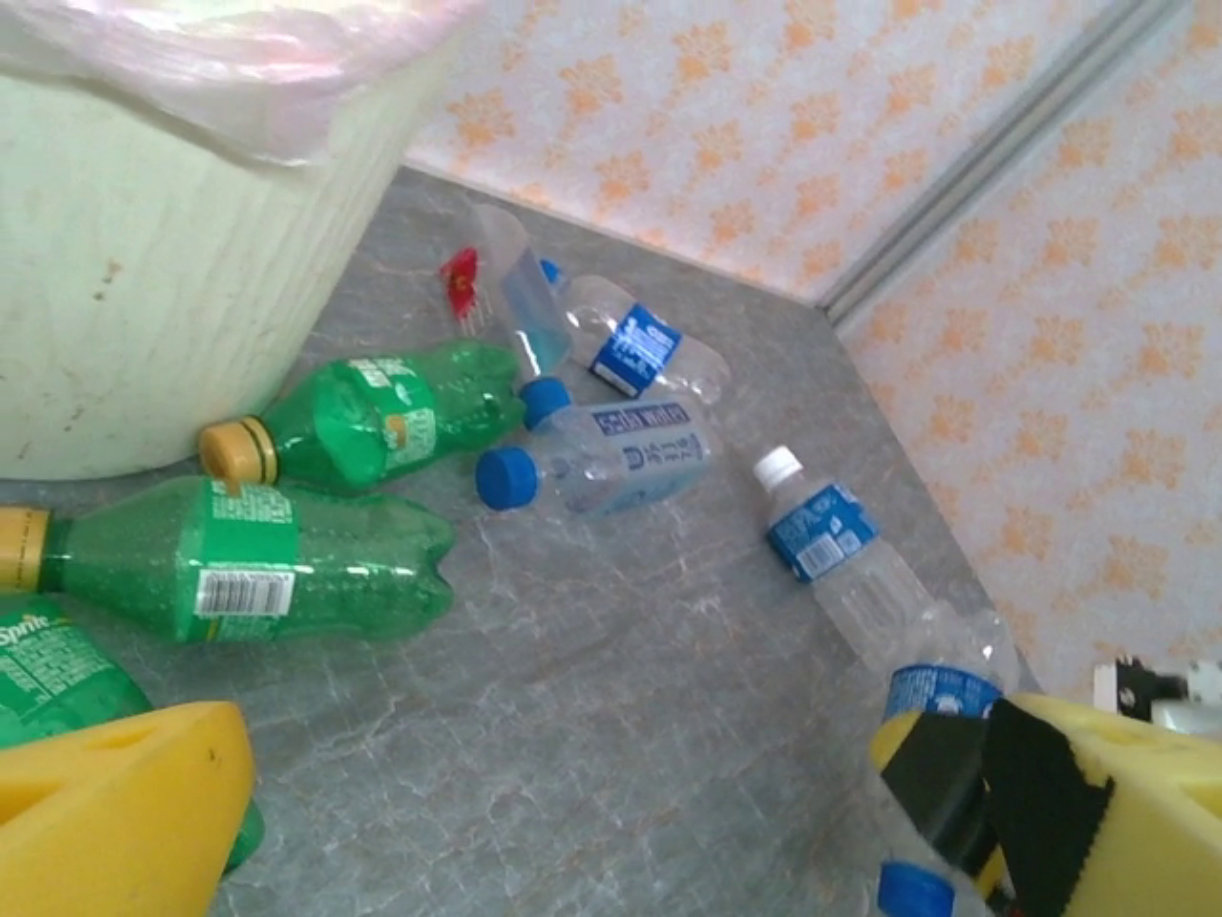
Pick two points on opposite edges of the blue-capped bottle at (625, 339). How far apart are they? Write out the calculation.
True span ~ 5.8 cm
Edges: (600, 377), (647, 308)
Span in pixels = sqrt((647 - 600)**2 + (377 - 308)**2) = 83 px
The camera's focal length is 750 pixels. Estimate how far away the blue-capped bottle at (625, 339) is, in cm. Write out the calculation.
Depth = focal length * true span / span in pixels = 750 * 5.8 / 83 = 52.4 cm
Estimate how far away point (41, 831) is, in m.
0.06
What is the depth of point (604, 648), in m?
0.40
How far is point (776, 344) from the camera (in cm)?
74.2
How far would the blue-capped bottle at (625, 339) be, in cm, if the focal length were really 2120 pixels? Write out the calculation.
Depth = focal length * true span / span in pixels = 2120 * 5.8 / 83 = 148.1 cm
